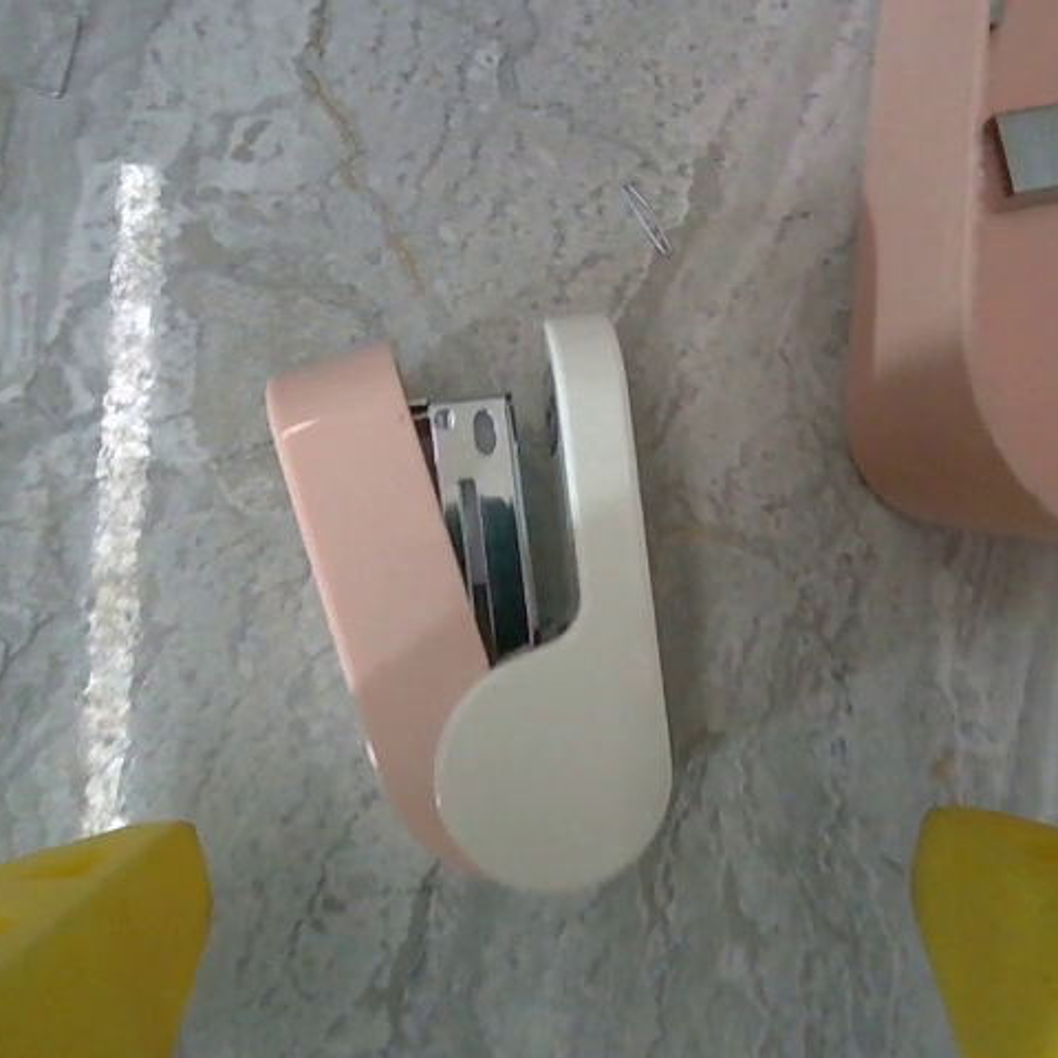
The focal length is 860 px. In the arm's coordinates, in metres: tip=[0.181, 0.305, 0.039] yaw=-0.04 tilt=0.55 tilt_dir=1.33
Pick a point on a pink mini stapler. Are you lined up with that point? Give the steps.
Pink mini stapler: at (516, 726)
Spot straight below the gripper: (561, 855)
Offset right in the image ≈ -0.005 m
Offset up in the image ≈ 0.014 m
Image right, in the arm's axes = (cos(yaw), sin(yaw)) = (cos(-0.04), sin(-0.04)) = (0.999, -0.040)
Image up, in the arm's axes = (-sin(yaw), cos(yaw)) = (0.040, 0.999)
Move = offset right × image right + offset up × image up = -0.005 × (0.999, -0.040) + 0.014 × (0.040, 0.999) = (-0.004, 0.014) m
New position = tip + move = (0.181, 0.305) + (-0.004, 0.014) = (0.177, 0.319) m
Length of the move = √((-0.004)² + 0.014²) = 0.015 m
Lined up (within 0.02 m)? 0.015 < 0.02, so yes
